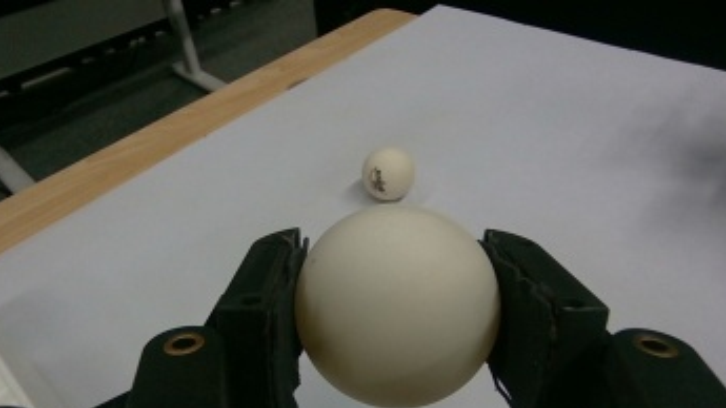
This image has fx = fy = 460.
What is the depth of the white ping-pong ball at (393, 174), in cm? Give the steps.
Physical span ≈ 3.7 cm
Opposite edges: (363, 174), (413, 174)
Apparent span = 413 - 363 = 50 px
Depth = focal length × physical span / apparent span = 460 × 3.7 / 50 = 34.0 cm
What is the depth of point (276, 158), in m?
0.399
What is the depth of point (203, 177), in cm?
38.4
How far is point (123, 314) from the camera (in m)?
0.289
